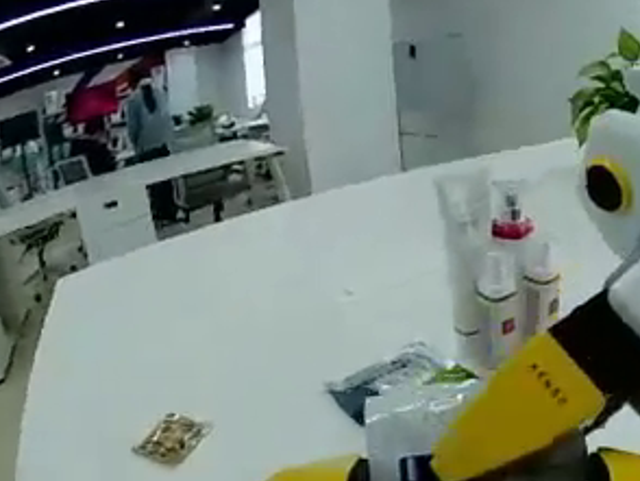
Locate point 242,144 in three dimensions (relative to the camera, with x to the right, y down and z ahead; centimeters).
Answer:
(-53.6, -62.0, 300.2)

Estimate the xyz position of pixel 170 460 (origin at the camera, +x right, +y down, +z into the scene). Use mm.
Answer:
(-146, 187, 364)

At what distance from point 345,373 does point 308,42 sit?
2540 millimetres

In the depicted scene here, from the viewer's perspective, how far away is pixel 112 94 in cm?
438.9

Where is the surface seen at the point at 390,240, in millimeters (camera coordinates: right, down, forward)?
(121, 0, 783)

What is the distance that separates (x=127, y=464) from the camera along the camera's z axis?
36.3cm

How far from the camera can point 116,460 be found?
1.215 ft

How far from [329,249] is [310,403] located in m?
0.406

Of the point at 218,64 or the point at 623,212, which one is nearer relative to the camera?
the point at 623,212

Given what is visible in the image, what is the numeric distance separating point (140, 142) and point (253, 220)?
3446mm

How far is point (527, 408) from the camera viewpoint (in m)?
0.102

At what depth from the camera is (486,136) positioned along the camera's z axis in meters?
3.053

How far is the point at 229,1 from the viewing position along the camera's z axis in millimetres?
5319

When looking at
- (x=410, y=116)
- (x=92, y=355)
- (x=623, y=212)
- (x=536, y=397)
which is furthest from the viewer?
(x=410, y=116)

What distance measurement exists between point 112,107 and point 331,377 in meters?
4.726

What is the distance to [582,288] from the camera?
49.3cm

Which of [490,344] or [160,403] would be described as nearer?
[490,344]

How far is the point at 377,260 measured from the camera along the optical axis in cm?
70.2

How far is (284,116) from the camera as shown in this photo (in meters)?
2.956

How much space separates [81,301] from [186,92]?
216.84 inches

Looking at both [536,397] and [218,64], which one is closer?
[536,397]

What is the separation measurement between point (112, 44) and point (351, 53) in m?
4.376

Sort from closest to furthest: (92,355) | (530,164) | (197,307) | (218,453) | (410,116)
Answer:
(218,453)
(92,355)
(197,307)
(530,164)
(410,116)
